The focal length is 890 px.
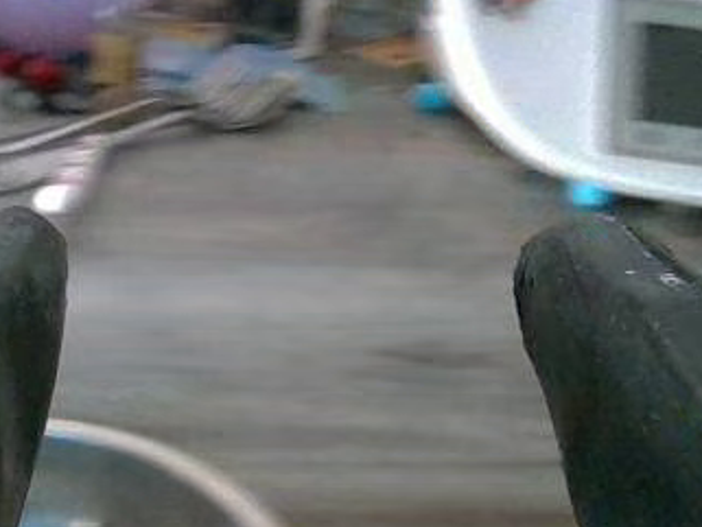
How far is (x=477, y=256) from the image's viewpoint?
370 millimetres

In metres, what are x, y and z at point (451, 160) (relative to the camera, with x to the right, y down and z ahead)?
(0.051, -0.054, 0.466)

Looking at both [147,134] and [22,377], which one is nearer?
[22,377]

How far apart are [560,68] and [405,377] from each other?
8.22 inches

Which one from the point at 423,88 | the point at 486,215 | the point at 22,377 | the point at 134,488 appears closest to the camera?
the point at 22,377

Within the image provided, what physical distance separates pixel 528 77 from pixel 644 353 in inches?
14.50

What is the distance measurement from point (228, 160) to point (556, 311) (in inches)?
13.24

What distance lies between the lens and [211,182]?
39.1cm

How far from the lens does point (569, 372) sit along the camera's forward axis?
0.297ft

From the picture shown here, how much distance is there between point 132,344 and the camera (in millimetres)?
273

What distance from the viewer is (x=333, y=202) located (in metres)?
0.396

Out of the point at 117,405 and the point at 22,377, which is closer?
the point at 22,377

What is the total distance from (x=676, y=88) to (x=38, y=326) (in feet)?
1.310

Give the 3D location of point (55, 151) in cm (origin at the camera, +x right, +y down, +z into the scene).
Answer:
(-13.6, -5.1, 38.8)

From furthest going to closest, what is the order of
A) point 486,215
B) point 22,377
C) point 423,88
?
point 423,88 → point 486,215 → point 22,377

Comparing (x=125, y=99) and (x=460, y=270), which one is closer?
(x=460, y=270)

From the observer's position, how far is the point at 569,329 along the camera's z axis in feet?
0.296

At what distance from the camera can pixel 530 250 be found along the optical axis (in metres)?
0.103

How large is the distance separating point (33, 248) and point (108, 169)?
0.309m

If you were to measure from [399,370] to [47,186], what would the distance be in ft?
0.535

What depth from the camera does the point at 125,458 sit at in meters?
0.195

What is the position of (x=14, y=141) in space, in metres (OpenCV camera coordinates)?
(-0.158, -0.057, 0.393)

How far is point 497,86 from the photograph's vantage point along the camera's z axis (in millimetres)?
424
